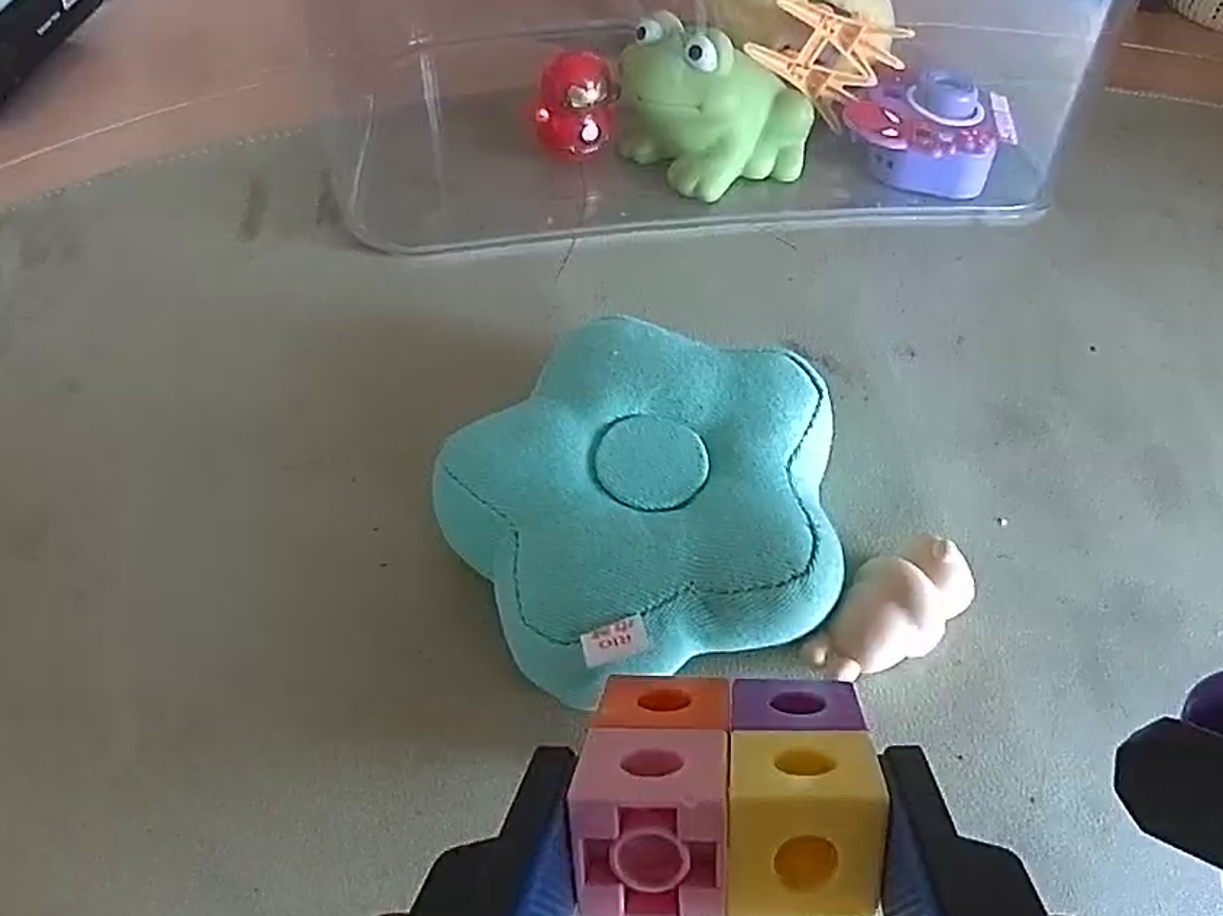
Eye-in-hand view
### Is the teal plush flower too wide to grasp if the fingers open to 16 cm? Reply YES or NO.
NO.

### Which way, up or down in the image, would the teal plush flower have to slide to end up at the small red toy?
up

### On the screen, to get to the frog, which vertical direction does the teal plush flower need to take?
up

